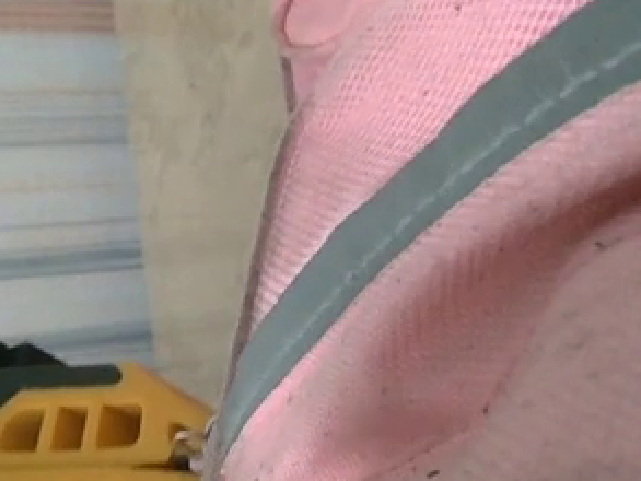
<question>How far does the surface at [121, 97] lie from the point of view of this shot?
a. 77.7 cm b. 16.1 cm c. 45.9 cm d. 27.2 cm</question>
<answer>a.</answer>
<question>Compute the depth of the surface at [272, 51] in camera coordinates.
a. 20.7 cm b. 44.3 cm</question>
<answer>b.</answer>
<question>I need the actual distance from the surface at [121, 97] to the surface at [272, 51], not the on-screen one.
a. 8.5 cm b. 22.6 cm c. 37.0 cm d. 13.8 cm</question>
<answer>c.</answer>
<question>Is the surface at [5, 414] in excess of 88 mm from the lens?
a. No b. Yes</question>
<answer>b.</answer>
